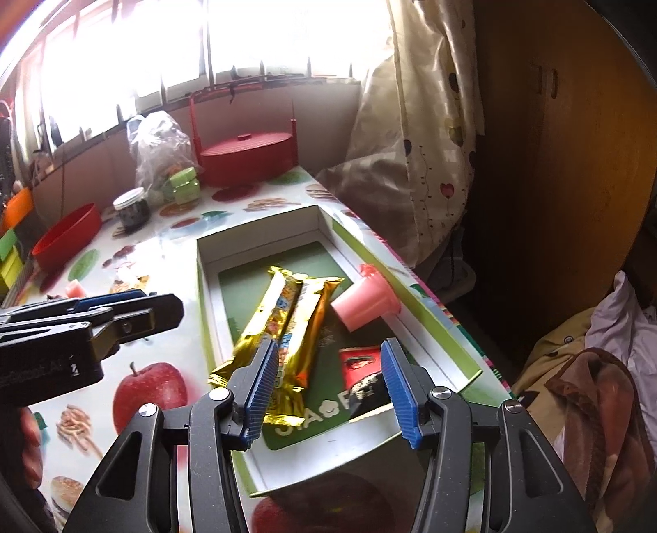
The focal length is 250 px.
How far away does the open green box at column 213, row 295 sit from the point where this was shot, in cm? 23.0 centimetres
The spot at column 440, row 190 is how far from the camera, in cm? 56.6 centimetres
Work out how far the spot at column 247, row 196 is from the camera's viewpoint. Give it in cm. 41.5 centimetres
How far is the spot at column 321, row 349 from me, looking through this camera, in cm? 18.4 centimetres
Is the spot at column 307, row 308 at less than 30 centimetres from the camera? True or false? true
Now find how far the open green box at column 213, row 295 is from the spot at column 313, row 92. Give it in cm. 66.9 centimetres
